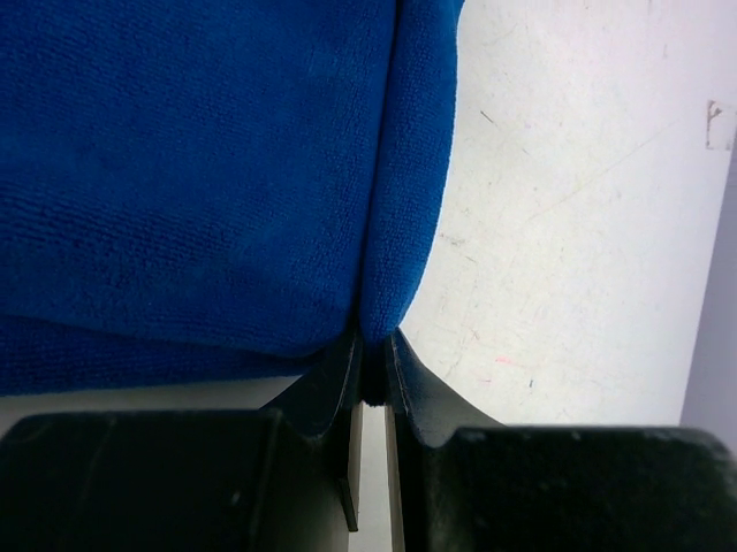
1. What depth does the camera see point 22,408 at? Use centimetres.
10.3 centimetres
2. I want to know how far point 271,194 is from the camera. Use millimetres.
129 millimetres
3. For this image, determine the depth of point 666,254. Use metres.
0.375 metres
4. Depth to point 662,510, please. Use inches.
1.2 inches
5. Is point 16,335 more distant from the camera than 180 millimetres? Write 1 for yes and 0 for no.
0
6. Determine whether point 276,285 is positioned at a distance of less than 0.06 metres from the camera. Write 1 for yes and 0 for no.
0
